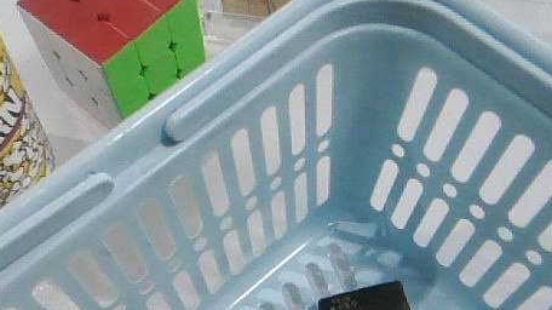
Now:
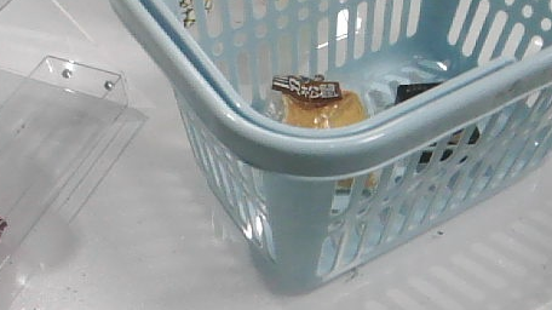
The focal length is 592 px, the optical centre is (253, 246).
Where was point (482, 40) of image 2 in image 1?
[417, 218]
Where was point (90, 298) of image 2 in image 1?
out of view
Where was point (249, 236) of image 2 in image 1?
out of view
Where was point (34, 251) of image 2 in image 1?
out of view
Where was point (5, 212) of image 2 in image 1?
out of view
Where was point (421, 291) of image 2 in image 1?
out of view
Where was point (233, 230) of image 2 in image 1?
out of view
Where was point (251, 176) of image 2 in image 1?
out of view
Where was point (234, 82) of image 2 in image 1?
out of view
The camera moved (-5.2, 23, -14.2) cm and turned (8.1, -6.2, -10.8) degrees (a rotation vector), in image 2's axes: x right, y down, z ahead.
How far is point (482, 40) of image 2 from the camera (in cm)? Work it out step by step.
In image 1: (417, 218)
Lens distortion: small
Without the rotation = (417, 218) rotated by (-8.1, 6.2, 10.8) degrees = (484, 341)
Disparity in y = 341 - 40 = 301 px
Pixels from centre = 341 - 246 = 95 px
Depth = (focal length * move down - pixels from centre * move ahead) / disparity = (592 * 23 - 95 * (-14.2)) / 301 = (13616 - (-1349)) / 301 = 14965 / 301 = 49.7 cm
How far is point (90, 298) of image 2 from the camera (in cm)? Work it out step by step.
In image 1: out of view, so can't triangulate
Depth by eye ≈ 43.0 cm
